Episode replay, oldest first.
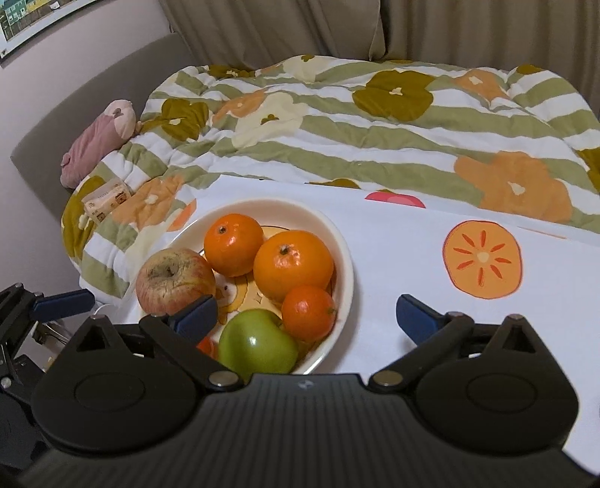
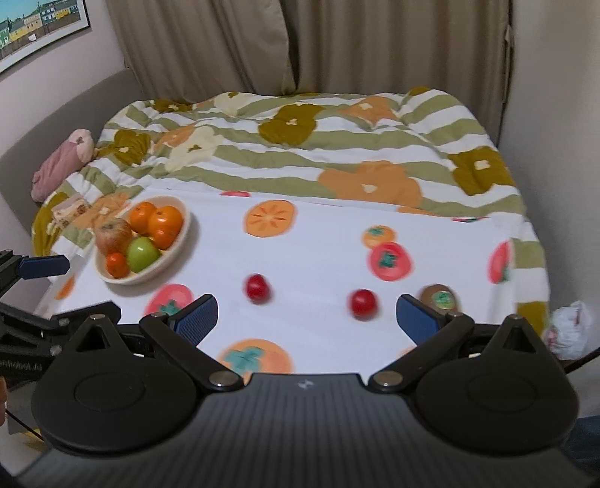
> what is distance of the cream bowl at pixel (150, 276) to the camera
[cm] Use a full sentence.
The cream bowl at pixel (150, 276) appears at a camera distance of 36.2 centimeters.
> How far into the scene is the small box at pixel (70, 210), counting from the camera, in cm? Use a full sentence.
In this image, the depth of the small box at pixel (70, 210) is roughly 79.1 centimeters.
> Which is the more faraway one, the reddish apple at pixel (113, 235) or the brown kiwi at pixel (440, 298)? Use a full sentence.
From the camera's viewpoint, the farther of the reddish apple at pixel (113, 235) and the brown kiwi at pixel (440, 298) is the reddish apple.
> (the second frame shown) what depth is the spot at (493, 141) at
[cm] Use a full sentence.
By my estimate, the spot at (493, 141) is 114.5 centimeters from the camera.
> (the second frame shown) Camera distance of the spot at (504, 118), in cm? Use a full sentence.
The distance from the camera to the spot at (504, 118) is 102.1 centimeters.
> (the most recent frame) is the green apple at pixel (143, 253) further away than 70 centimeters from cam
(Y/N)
N
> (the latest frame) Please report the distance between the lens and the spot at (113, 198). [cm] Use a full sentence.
The range from the camera to the spot at (113, 198) is 92.5 centimeters.
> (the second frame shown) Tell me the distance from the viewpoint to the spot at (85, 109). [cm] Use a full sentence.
The spot at (85, 109) is at a depth of 105.7 centimeters.
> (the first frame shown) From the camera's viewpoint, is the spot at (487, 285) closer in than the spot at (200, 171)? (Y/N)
Y
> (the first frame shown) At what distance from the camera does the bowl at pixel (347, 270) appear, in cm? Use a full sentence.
From where the picture was taken, the bowl at pixel (347, 270) is about 20.5 centimeters away.
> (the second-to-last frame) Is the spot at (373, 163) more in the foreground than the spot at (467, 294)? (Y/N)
N
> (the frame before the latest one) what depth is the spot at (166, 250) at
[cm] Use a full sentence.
The camera is separated from the spot at (166, 250) by 22.1 centimeters.
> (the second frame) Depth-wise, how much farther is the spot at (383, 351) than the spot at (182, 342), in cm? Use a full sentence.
The offset in depth of the spot at (383, 351) relative to the spot at (182, 342) is 20.0 centimeters.
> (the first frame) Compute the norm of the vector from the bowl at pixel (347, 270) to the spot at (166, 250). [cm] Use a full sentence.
The vector from the bowl at pixel (347, 270) to the spot at (166, 250) has a length of 15.2 centimeters.
